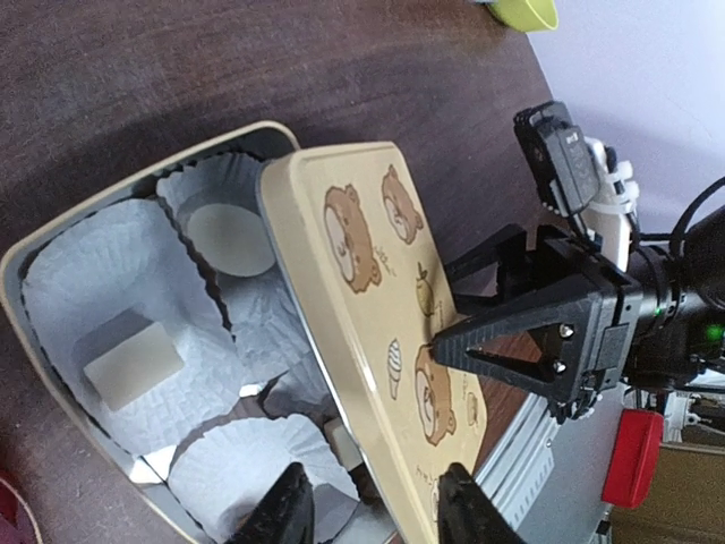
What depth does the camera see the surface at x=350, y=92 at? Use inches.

That's 8.3 in.

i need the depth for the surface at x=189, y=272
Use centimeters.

About 12.7 cm.

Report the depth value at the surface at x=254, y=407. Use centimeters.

Roughly 17.0 cm.

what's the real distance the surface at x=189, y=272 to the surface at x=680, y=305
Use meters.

Around 0.255 m, point to point.

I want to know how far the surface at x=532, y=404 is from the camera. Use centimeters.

34.2 cm or so.

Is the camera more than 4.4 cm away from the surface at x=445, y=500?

Yes.

